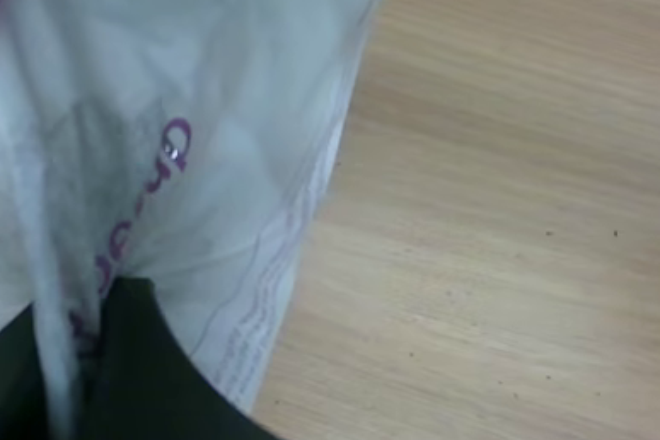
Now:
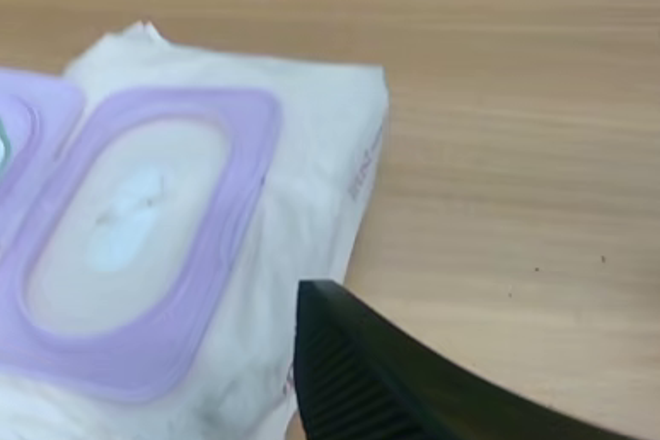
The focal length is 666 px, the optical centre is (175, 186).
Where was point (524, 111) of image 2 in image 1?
[548, 66]
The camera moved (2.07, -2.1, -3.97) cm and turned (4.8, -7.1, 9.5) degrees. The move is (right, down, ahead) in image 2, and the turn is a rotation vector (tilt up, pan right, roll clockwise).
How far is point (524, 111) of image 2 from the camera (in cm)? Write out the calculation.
Same point in image 1: (548, 66)
Lens distortion: small
With the camera's turn undone = (548, 66) rotated by (-4.8, 7.1, -9.5) degrees = (635, 45)
Parallax in x = 635 − 524 = 111 px
Pixels from centre = 635 − 175 = 460 px
Depth = (focal length × move right − pixels from centre × move ahead) / parallax = (666 × 2.07 − 460 × (-3.97)) / 111 = (1378.62 − (-1826.2)) / 111 = 3204.82 / 111 = 28.9 cm
